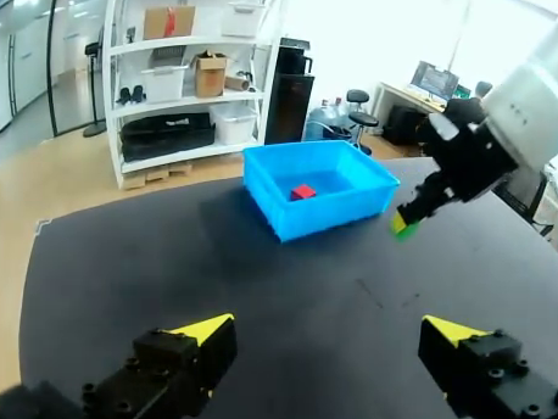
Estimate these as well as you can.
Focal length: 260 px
<question>how far apart pixel [282, 348] and pixel [193, 346]
Report lengths in centimeters. Digits only.</question>
<answer>19.8</answer>
<question>Please tell me whether pixel [282, 348] or pixel [193, 346] is farther from the camera.</question>
<answer>pixel [282, 348]</answer>
<question>What distance is pixel [260, 258] from the camera at? Report lengths in centimeters. Digits only.</question>
<answer>33.7</answer>
<question>Estimate the real-world distance between pixel [373, 338] and pixel [124, 156]. Report lengths in centimeters. Digits only.</question>
<answer>184.7</answer>
<question>Tell me how far into the scene pixel [373, 338] sits, measured from the camera. Report lengths in centimeters. Digits only.</question>
<answer>25.1</answer>
